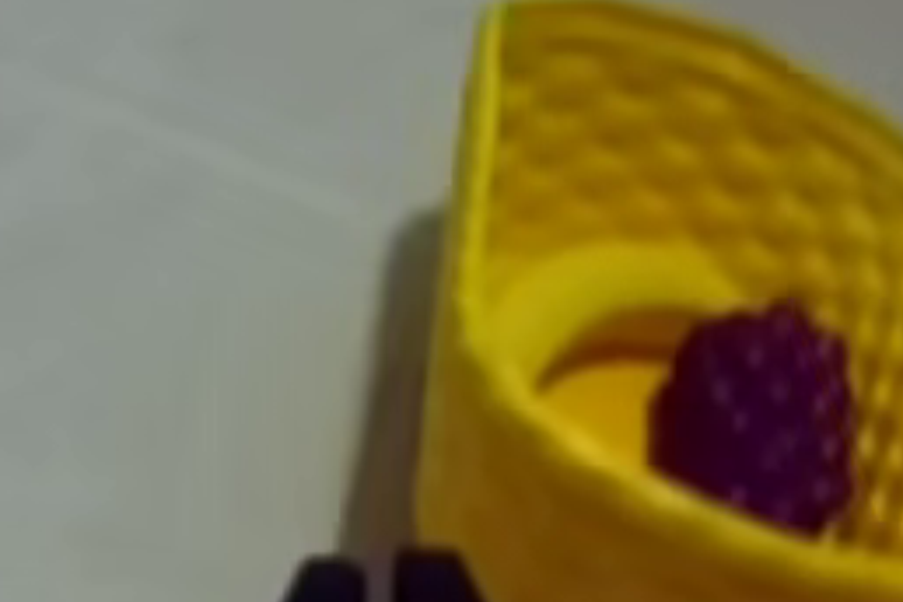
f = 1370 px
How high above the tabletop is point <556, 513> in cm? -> Approximately 8.5 cm
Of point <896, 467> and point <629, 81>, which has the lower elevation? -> Point <896, 467>
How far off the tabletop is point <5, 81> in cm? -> Approximately 0.0 cm
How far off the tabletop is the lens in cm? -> Approximately 29.4 cm
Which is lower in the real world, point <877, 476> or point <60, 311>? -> Point <60, 311>
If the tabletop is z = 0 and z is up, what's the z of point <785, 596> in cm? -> Approximately 8.9 cm
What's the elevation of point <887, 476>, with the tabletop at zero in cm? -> Approximately 3.3 cm
